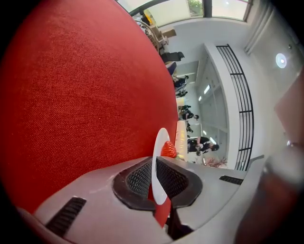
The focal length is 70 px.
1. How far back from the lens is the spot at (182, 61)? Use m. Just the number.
2.96
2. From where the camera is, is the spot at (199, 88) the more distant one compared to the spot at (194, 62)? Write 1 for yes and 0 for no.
1
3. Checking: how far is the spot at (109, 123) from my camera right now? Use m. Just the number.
0.06
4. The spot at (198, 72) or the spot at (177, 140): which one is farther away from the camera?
spot at (198, 72)
